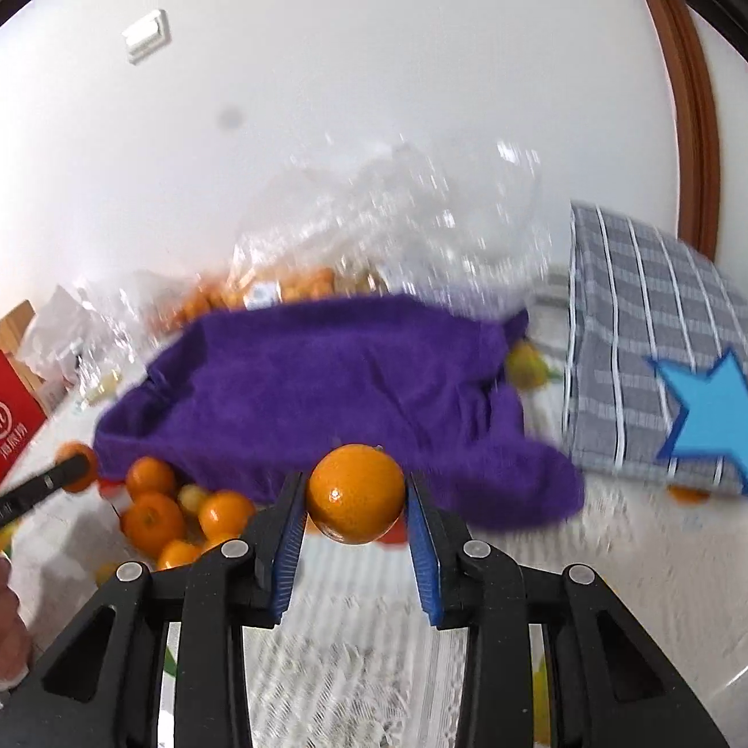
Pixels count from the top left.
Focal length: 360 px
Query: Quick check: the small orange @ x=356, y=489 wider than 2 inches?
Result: no
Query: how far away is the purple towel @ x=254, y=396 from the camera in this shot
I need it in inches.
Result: 12.1
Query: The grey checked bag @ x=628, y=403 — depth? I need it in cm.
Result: 18.8
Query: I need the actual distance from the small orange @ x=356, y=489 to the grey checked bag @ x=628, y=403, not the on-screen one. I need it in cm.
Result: 20.5
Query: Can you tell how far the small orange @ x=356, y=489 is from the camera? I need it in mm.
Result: 102
